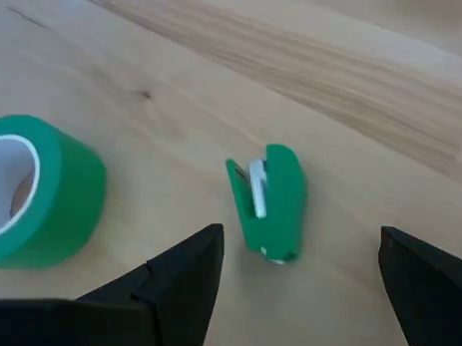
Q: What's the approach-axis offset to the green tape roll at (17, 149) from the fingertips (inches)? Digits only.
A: 1.3
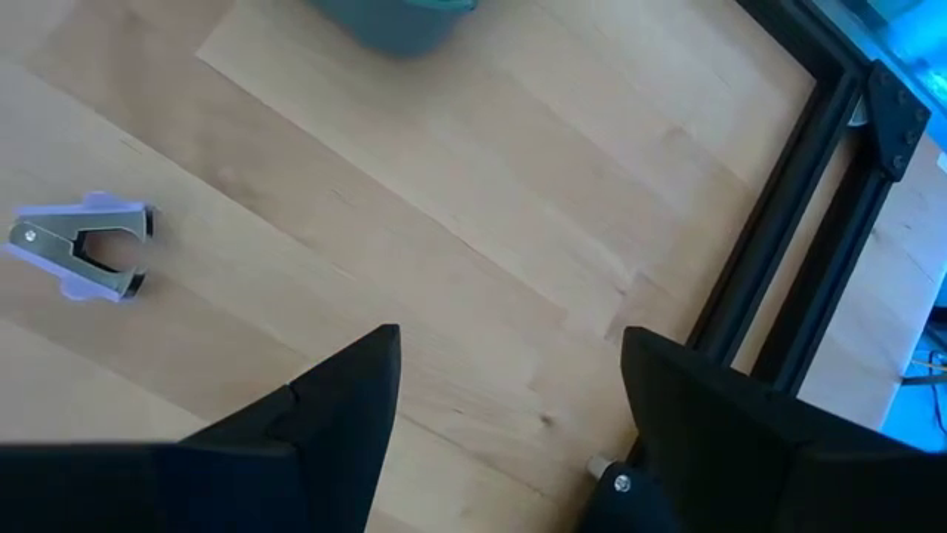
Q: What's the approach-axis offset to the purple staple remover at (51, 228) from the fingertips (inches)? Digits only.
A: 3.7
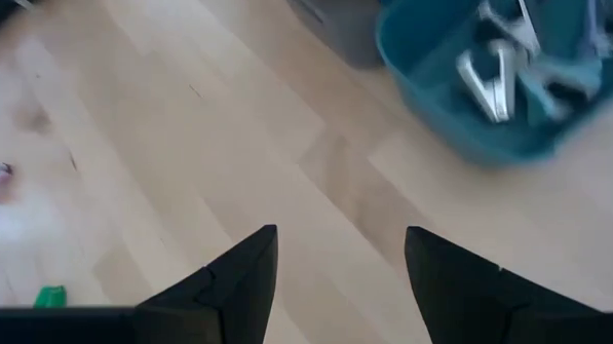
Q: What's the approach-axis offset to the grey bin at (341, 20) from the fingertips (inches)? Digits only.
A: 7.4
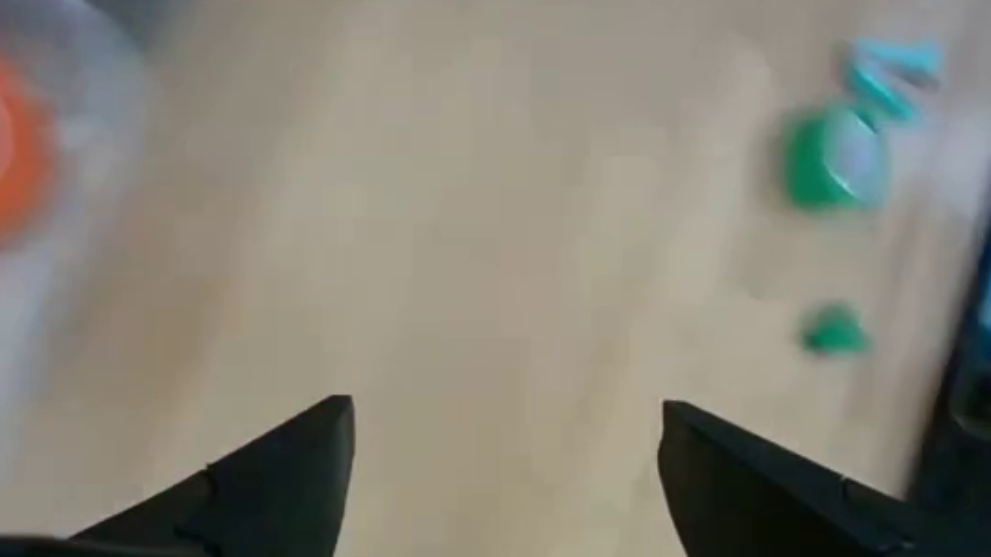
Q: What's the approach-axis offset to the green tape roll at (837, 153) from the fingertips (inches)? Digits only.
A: 10.3
